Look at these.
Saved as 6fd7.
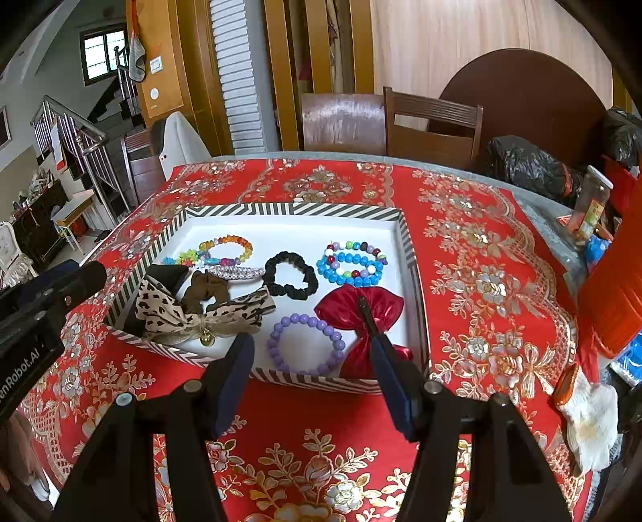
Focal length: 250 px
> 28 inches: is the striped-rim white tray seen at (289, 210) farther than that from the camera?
no
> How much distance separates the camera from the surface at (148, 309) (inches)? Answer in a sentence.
The depth of the surface at (148, 309) is 7.8 inches.
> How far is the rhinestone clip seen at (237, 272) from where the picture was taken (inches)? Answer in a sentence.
The rhinestone clip seen at (237, 272) appears at a camera distance of 11.0 inches.
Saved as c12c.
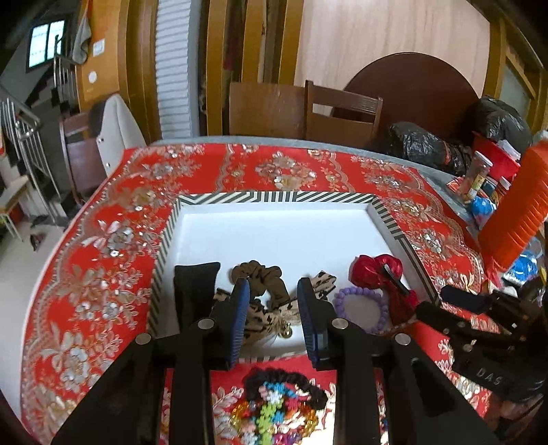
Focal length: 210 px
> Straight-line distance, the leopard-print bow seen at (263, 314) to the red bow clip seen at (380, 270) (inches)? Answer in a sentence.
The leopard-print bow seen at (263, 314) and the red bow clip seen at (380, 270) sit about 6.4 inches from each other.
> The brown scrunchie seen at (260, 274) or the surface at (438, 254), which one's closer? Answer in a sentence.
Out of the surface at (438, 254) and the brown scrunchie seen at (260, 274), closest to the camera is the brown scrunchie seen at (260, 274).
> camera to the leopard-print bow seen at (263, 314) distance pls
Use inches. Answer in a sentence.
Along the camera's viewing axis, the leopard-print bow seen at (263, 314) is 7.5 inches out.
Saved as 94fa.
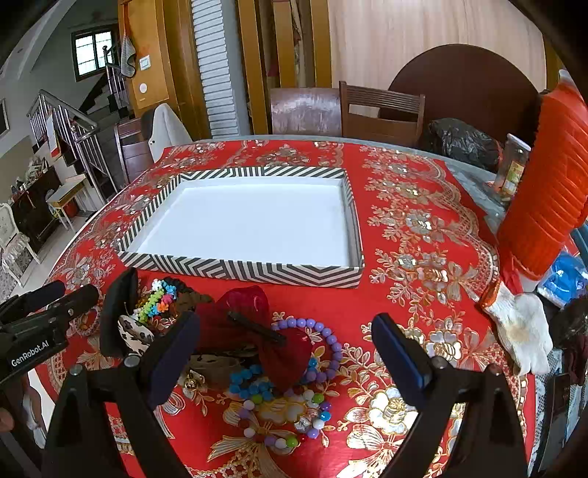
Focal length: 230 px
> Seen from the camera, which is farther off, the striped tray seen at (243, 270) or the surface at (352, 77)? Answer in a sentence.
Of the striped tray seen at (243, 270) and the surface at (352, 77), the more distant from the viewpoint is the surface at (352, 77).
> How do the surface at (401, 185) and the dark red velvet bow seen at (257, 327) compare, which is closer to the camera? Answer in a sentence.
Comparing how far the surface at (401, 185) and the dark red velvet bow seen at (257, 327) are from the camera, the nearer is the dark red velvet bow seen at (257, 327).
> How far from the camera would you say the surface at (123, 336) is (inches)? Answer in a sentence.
The estimated depth of the surface at (123, 336) from the camera is 6.1 inches.
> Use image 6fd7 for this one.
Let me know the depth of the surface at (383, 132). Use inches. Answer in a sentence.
The surface at (383, 132) has a depth from the camera of 31.2 inches.
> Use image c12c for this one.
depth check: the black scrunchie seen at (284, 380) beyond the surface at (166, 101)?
no
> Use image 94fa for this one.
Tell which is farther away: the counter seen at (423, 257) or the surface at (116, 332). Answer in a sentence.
From the camera's viewpoint, the farther of the counter seen at (423, 257) and the surface at (116, 332) is the counter seen at (423, 257).
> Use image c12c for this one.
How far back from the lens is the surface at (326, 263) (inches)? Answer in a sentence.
The surface at (326, 263) sits 10.6 inches from the camera.
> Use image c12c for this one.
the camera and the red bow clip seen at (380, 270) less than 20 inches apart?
yes
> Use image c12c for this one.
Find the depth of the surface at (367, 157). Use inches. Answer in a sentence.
The estimated depth of the surface at (367, 157) from the camera is 21.1 inches.
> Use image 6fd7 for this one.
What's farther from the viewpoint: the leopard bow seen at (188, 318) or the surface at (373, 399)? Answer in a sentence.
Of the leopard bow seen at (188, 318) and the surface at (373, 399), the more remote from the camera is the leopard bow seen at (188, 318).
